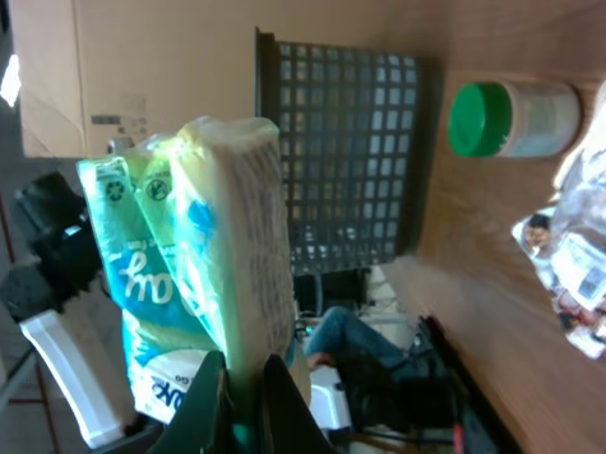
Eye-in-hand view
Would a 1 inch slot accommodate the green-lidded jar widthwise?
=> nope
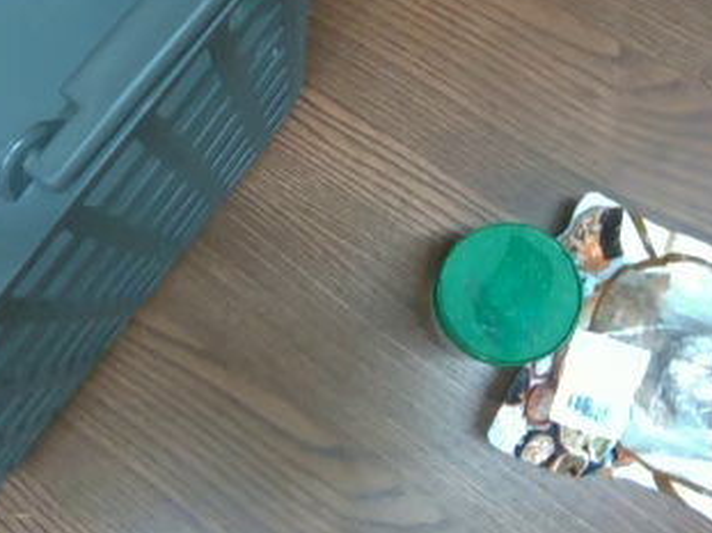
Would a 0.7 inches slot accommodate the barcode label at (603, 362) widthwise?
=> nope
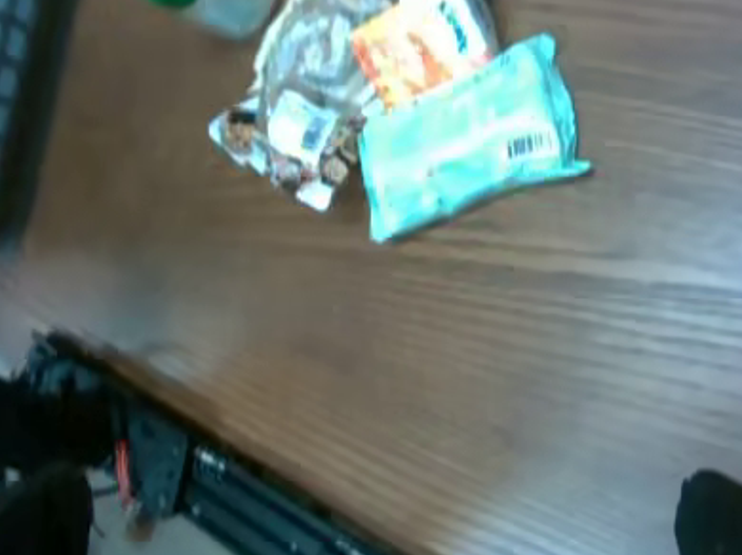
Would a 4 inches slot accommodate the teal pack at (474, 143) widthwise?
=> yep
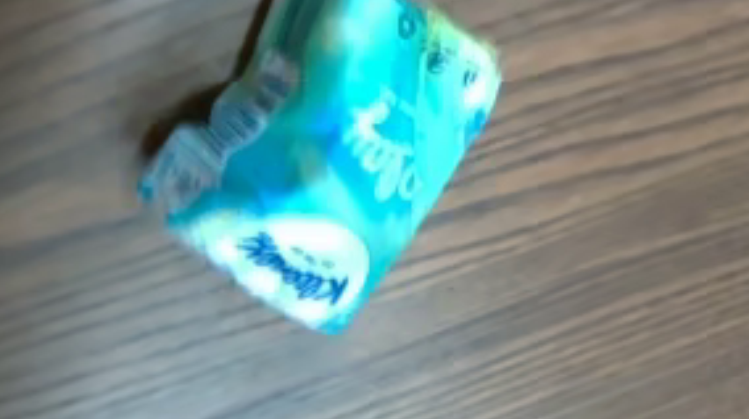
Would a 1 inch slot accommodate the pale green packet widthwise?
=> nope
